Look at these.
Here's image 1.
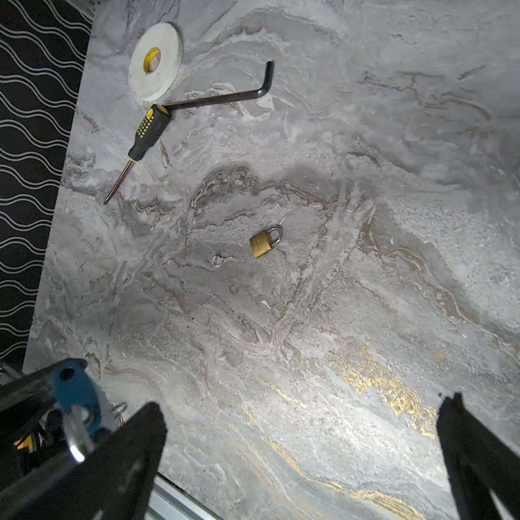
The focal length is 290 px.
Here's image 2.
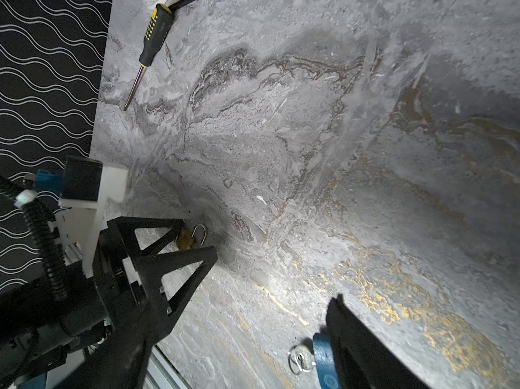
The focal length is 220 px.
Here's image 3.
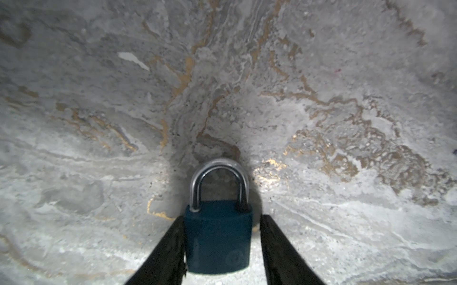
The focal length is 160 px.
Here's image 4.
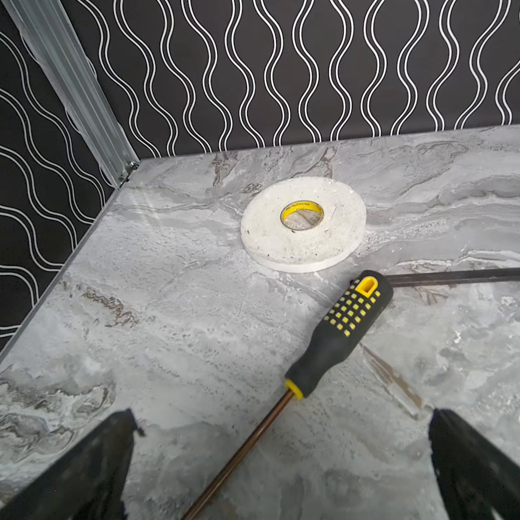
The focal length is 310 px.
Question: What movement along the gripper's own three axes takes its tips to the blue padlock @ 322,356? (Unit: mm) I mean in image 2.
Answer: right 65 millimeters, down 97 millimeters, forward 33 millimeters

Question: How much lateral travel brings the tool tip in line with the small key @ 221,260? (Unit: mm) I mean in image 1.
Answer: left 100 millimeters

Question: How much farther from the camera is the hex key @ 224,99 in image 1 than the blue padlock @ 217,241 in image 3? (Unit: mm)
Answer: 325 millimeters

